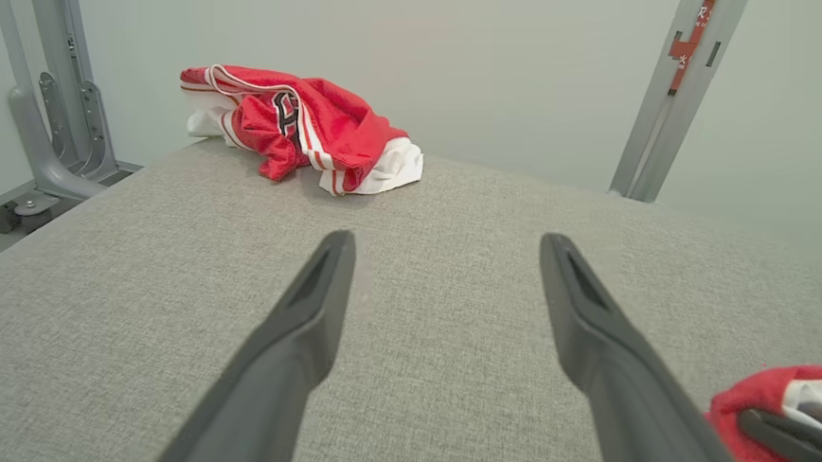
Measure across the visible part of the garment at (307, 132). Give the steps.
Actual span ~ 22.4 cm
Edges: (197, 106), (422, 159)
Span in pixels = sqrt((422 - 197)**2 + (159 - 106)**2) = 231 px
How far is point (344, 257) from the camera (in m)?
0.097
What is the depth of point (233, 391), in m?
0.067
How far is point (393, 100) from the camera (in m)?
0.773
